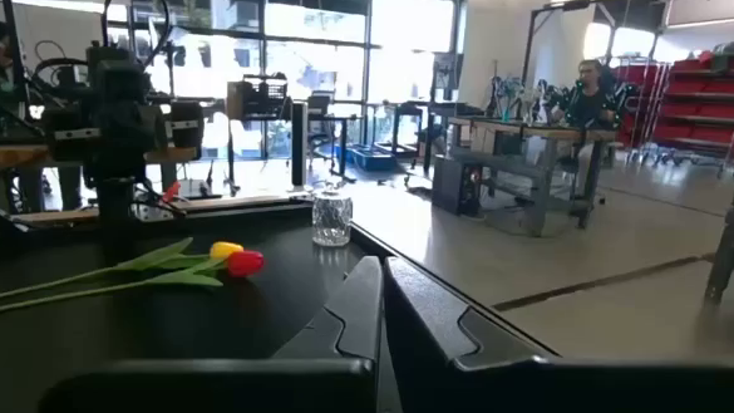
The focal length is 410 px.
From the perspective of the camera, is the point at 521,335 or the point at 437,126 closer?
the point at 521,335

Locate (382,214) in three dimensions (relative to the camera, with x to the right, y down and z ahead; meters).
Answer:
(0.133, 0.068, 3.759)

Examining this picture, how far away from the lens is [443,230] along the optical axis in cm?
339.4

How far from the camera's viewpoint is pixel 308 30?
4816mm

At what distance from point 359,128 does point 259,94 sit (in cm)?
154.1

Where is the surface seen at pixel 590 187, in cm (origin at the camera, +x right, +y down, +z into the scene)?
(187.8, -15.9, 349.7)

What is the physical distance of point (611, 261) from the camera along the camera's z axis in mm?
2868

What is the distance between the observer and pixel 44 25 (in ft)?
11.340

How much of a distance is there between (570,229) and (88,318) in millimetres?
3711

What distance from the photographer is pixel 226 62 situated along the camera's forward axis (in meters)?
4.487

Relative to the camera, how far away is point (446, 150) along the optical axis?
13.596 ft

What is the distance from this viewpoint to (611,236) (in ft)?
11.110

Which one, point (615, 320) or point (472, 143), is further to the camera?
point (472, 143)

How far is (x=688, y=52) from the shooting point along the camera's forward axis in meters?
5.441

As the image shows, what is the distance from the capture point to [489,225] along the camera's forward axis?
357.5cm

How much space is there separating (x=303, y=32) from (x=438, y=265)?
3.443 metres

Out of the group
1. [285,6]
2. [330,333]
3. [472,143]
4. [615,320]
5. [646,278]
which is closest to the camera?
[330,333]

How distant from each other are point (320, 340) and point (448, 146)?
167.80 inches

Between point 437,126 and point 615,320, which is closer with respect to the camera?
point 615,320

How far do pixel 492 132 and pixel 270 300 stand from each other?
3686 mm

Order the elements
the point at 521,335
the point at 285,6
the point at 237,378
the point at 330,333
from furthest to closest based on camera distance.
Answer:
1. the point at 285,6
2. the point at 521,335
3. the point at 330,333
4. the point at 237,378

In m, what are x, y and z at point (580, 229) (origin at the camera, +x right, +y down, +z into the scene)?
(1.819, 0.192, 3.543)

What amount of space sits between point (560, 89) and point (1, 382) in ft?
12.728
